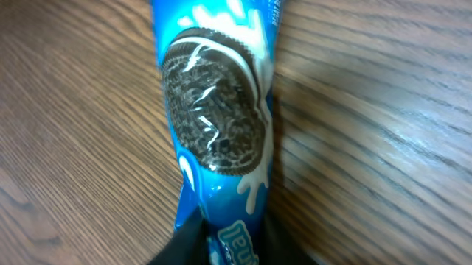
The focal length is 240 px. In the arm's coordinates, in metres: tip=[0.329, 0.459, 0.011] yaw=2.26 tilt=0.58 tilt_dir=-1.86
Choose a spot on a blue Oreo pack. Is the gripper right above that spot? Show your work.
Blue Oreo pack: at (217, 33)
Spot straight below the gripper: (233, 219)
Error right in the picture ≈ 0.004 m
Error up in the picture ≈ 0.064 m
Picture right, in the arm's axes = (cos(yaw), sin(yaw)) = (cos(2.26), sin(2.26)) = (-0.636, 0.772)
Picture up, in the arm's axes = (-sin(yaw), cos(yaw)) = (-0.772, -0.636)
Move = error right × picture right + error up × picture up = 0.004 × (-0.636, 0.772) + 0.064 × (-0.772, -0.636) = (-0.052, -0.038) m
Goal = tip + move = (0.329, 0.459) + (-0.052, -0.038) = (0.277, 0.421) m
Distance to move = √((-0.052)² + (-0.038)²) = 0.064 m
Lined up (within 0.02 m)? 0.064 ≥ 0.02, so no
